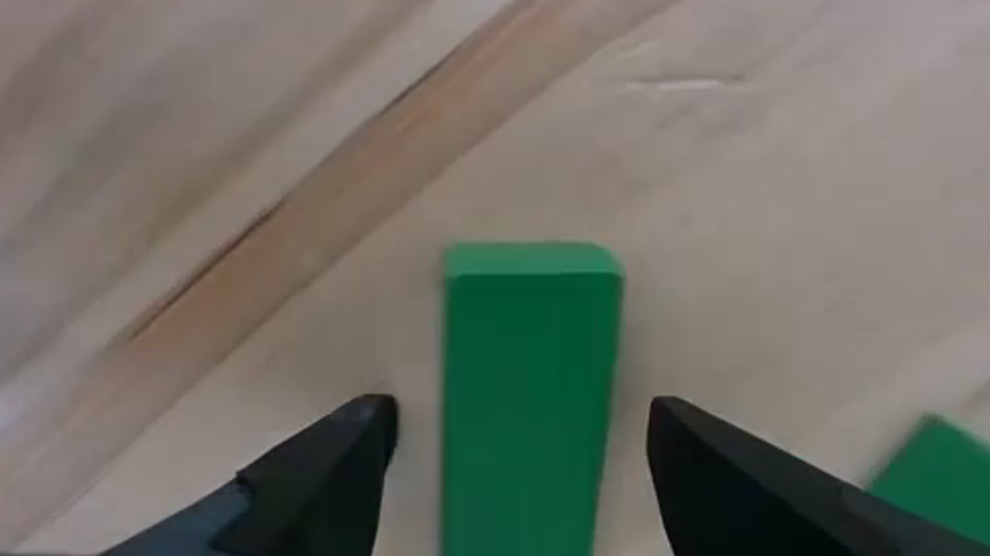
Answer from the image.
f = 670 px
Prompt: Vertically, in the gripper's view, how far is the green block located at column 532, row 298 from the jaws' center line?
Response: Aligning the fingers with the green block located at column 532, row 298, as seen in the wrist camera, takes a vertical move of 2.5 centimeters up.

